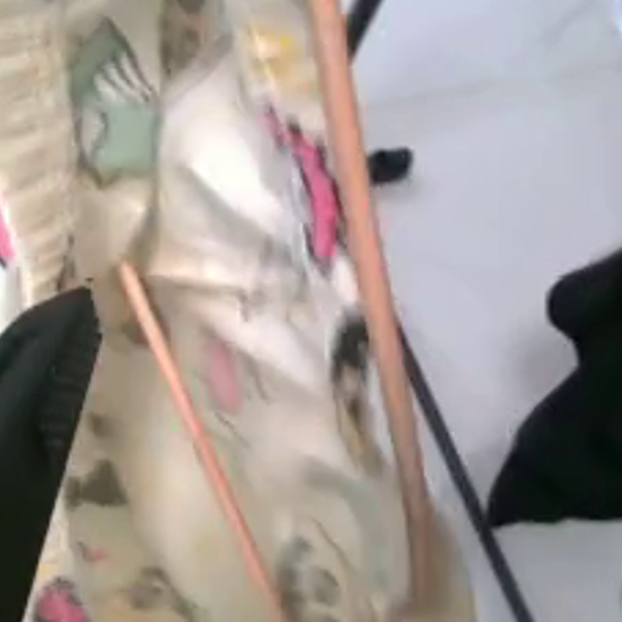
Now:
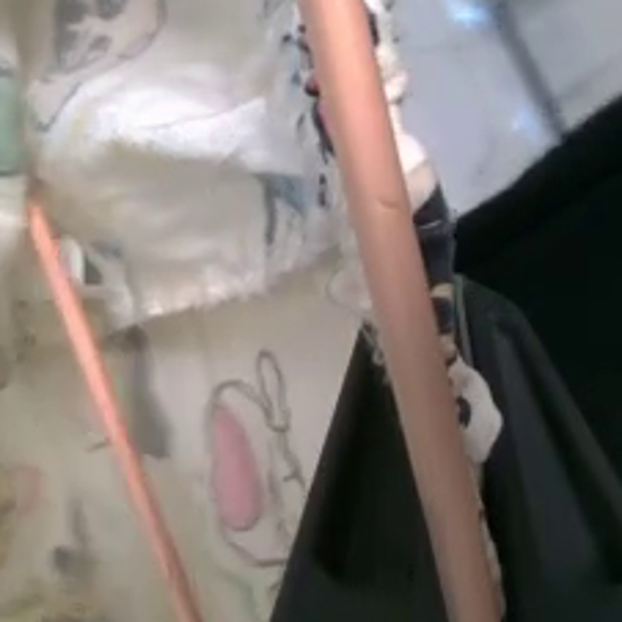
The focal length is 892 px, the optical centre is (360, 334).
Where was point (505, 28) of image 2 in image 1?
out of view
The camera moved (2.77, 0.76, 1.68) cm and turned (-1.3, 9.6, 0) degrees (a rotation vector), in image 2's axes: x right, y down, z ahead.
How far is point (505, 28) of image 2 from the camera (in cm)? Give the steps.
In image 1: out of view, so can't triangulate
Depth by eye ≈ 159.3 cm
